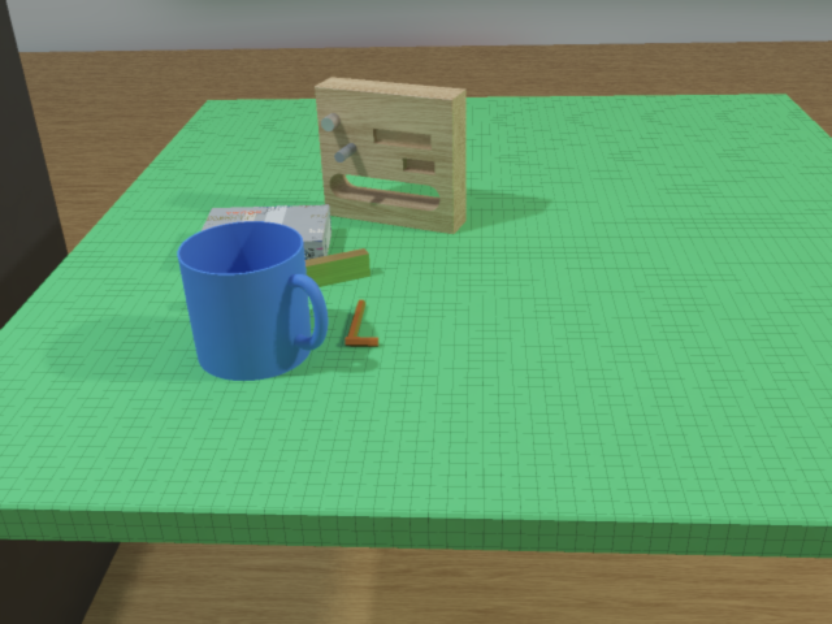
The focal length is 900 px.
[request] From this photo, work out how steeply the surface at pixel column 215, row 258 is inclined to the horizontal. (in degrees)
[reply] Around 90°
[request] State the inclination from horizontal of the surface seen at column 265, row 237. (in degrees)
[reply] Around 90°
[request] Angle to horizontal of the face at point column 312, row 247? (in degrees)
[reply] Around 89°
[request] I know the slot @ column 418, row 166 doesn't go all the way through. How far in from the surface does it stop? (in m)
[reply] Around 0.010 m
